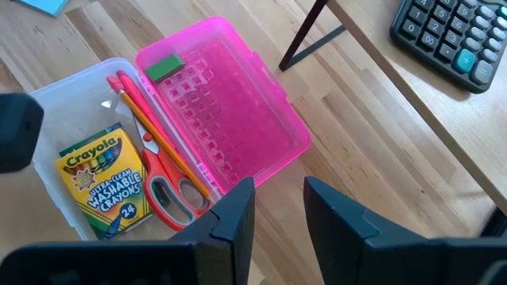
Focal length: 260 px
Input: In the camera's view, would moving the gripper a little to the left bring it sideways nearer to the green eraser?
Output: Yes
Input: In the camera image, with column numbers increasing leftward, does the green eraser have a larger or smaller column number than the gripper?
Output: Larger
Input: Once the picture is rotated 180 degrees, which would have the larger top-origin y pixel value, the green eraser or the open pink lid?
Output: The green eraser
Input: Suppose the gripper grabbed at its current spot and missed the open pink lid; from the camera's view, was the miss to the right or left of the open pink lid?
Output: Right
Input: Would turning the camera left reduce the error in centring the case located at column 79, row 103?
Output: Yes
